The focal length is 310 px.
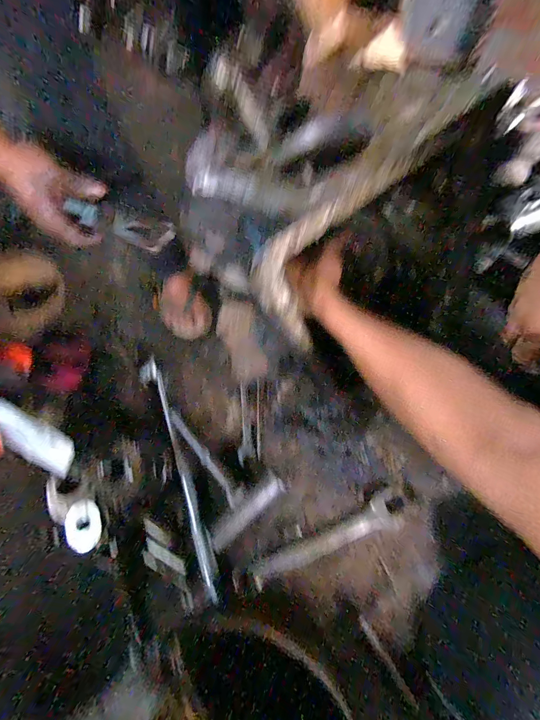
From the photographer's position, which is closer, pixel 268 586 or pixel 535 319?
pixel 535 319

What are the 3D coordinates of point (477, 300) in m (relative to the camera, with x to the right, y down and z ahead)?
(0.418, -0.116, 0.640)

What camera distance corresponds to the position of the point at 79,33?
0.343 metres

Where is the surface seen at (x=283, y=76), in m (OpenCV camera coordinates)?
(0.016, -0.329, 0.377)

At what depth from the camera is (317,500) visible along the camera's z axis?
54.6cm

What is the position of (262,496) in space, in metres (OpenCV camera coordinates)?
(-0.013, 0.243, 0.549)

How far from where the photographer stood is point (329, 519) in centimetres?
53.0

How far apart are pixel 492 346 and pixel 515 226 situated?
0.274 metres

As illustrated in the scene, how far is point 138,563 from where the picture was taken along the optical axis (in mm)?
519

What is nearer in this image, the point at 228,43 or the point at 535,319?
the point at 535,319

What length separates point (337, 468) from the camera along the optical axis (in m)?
0.572

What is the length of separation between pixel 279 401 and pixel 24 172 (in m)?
0.501

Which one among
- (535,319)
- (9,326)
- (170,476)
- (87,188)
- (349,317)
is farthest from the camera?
(9,326)

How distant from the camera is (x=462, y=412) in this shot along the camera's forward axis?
271 millimetres

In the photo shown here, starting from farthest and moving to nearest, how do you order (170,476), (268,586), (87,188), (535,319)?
(170,476), (268,586), (87,188), (535,319)

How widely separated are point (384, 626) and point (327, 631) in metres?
0.083

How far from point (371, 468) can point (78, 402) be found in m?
0.575

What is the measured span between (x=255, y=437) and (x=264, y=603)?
10.26 inches

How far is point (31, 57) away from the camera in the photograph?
0.336 metres

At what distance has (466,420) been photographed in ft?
0.873

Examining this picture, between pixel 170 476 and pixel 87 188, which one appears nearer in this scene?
pixel 87 188

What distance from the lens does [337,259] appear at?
0.387 metres

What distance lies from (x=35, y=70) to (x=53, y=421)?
495mm
